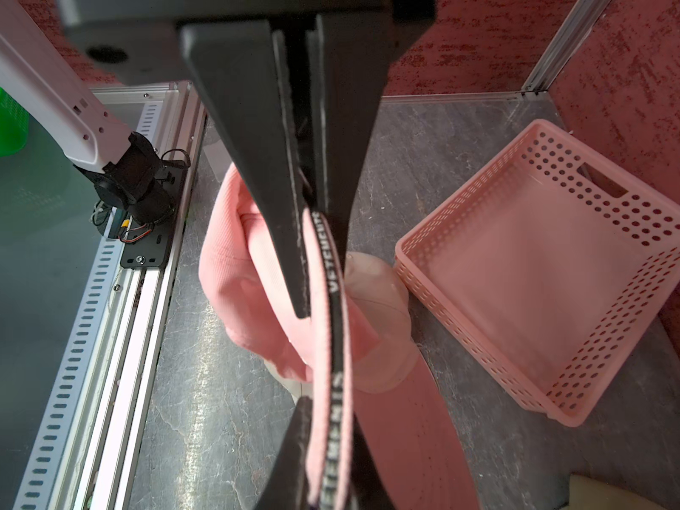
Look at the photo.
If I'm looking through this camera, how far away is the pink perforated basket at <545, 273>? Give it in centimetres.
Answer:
45.5 centimetres
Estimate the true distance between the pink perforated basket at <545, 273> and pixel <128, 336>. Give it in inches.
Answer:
24.6 inches
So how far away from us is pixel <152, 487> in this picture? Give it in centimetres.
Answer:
33.3 centimetres
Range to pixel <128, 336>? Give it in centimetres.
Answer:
39.7 centimetres
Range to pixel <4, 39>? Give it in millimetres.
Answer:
216 millimetres
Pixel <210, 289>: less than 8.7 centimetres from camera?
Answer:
no
